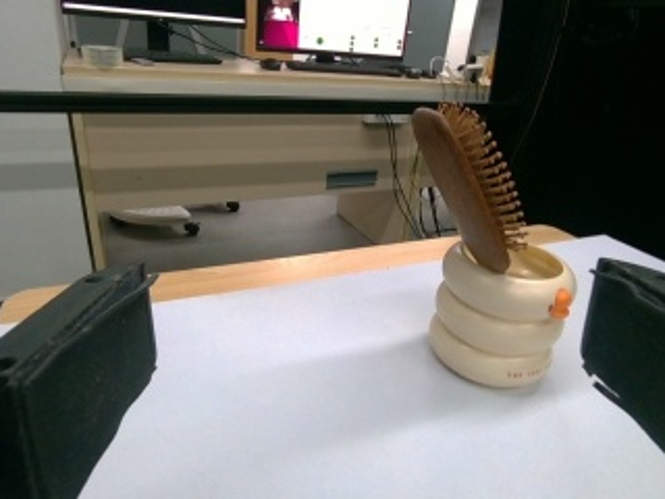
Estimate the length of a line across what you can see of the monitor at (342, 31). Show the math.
Actual size ≈ 61.5 cm
Edge pixels: (256, 31), (406, 31)
Size in pixels = 406 − 256 = 150 px
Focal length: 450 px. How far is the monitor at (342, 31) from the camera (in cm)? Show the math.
Distance = focal length × actual size / size in pixels = 450 × 61.5 / 150 = 184.5 cm
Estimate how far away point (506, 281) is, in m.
0.331
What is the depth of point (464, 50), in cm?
469.0
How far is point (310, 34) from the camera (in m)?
1.729
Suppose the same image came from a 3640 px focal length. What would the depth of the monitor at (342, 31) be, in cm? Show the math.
Distance = focal length × actual size / size in pixels = 3640 × 61.5 / 150 = 1492.4 cm
